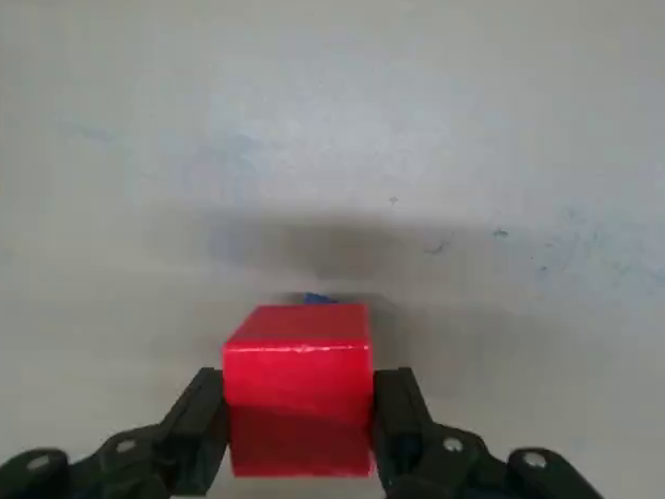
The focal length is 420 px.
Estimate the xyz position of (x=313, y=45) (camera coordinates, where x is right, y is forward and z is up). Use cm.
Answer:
(-1.0, 21.8, 10.8)

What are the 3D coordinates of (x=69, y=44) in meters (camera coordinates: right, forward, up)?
(-0.142, 0.223, 0.111)

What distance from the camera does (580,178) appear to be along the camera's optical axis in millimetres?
222

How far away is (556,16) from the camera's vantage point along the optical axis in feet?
0.694

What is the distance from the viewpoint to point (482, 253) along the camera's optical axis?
23.0 centimetres

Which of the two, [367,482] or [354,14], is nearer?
[354,14]

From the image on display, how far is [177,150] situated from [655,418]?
0.315 metres

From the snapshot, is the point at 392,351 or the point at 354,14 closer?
the point at 354,14

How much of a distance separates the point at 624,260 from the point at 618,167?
0.052 meters

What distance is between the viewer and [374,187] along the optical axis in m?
0.227

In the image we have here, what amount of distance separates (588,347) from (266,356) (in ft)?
0.659

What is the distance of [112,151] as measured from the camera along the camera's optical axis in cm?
23.0

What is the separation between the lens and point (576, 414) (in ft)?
0.791

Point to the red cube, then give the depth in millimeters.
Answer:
[299, 368], 127 millimeters

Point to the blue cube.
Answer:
(317, 300)

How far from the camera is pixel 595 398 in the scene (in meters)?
0.239

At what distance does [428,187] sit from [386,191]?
2.3 centimetres

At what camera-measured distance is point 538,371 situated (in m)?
0.238
